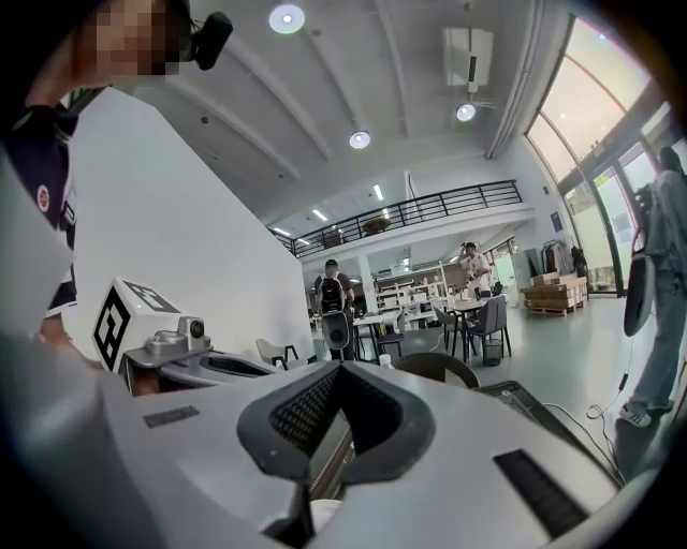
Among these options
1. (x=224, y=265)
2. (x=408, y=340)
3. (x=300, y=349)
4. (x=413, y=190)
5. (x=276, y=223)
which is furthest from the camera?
(x=276, y=223)

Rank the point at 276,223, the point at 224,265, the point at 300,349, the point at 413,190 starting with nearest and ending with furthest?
the point at 224,265, the point at 300,349, the point at 413,190, the point at 276,223

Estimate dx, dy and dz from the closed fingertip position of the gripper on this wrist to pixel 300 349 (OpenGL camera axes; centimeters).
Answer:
(-71.1, -110.0, -235.6)

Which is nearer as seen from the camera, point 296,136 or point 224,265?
point 224,265

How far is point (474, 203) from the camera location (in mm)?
3310

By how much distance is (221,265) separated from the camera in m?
1.459

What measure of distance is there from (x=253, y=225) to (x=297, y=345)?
1933 millimetres

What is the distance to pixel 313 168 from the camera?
13.541ft

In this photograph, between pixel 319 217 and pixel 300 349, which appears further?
pixel 319 217

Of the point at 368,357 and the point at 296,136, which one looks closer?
the point at 368,357

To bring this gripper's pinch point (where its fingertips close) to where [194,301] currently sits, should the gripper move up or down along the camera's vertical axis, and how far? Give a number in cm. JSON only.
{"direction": "down", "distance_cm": 15.4}

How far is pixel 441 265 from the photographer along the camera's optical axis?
11.567ft

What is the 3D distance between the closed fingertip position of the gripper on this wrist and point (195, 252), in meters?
1.773

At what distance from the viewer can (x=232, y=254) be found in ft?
5.309

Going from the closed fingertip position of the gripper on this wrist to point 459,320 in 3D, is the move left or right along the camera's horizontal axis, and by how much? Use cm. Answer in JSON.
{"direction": "right", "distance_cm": 155.1}

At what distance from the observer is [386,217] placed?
407.8 centimetres

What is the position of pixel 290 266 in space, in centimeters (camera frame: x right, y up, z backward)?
(-93.5, 20.2, -272.8)

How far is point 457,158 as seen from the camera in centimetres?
341.1

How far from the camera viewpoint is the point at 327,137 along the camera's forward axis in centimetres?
335.4

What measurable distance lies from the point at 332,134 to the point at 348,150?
2.059 ft

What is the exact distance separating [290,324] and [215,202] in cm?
193.9

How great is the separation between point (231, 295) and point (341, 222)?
346.4 cm

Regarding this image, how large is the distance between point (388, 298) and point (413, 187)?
3.149 meters

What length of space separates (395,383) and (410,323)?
14.058ft

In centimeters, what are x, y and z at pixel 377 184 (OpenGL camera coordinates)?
(103.0, 291.6, -460.5)

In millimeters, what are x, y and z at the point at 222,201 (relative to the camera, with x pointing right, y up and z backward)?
(-1447, 920, -1559)

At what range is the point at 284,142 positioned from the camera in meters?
3.265
